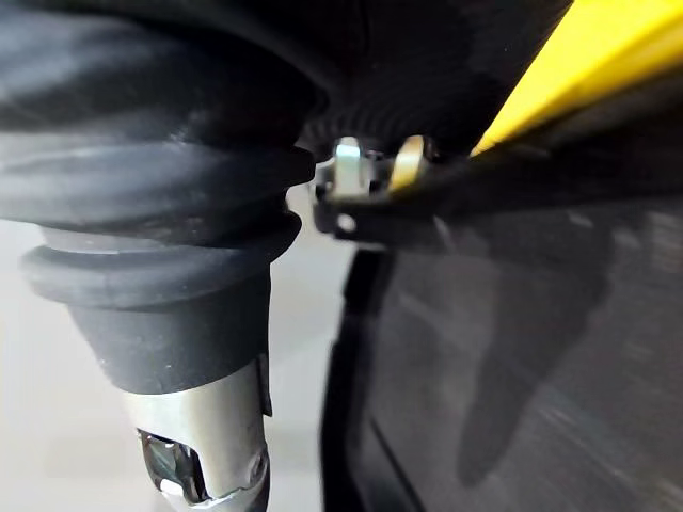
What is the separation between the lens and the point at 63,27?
0.034 meters

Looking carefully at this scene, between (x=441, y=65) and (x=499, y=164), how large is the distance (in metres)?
0.026

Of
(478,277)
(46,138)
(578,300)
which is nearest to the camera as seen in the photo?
(46,138)

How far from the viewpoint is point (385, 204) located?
11.3 centimetres

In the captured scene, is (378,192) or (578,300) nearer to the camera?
(578,300)

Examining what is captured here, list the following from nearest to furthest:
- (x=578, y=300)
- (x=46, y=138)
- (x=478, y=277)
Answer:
(x=46, y=138) → (x=578, y=300) → (x=478, y=277)

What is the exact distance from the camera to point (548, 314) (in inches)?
2.62

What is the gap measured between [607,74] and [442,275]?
2.42 inches

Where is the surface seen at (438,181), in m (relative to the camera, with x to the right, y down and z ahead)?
(0.029, -0.025, 0.091)

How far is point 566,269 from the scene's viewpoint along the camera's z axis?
0.063 meters

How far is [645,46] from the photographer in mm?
41

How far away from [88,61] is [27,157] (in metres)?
0.016

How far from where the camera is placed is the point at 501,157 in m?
0.073

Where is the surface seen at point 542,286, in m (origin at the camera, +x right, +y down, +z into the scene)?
(0.044, 0.004, 0.068)

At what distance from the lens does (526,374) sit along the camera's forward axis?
0.072 metres

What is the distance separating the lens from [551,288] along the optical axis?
6.6 centimetres

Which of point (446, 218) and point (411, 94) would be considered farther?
point (446, 218)

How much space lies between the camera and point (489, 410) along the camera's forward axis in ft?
0.263

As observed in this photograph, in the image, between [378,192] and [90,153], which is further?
[378,192]

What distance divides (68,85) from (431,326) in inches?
3.89

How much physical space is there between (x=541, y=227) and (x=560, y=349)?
0.082ft

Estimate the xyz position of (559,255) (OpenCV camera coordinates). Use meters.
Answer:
(0.045, -0.003, 0.064)

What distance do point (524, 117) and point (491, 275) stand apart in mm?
38
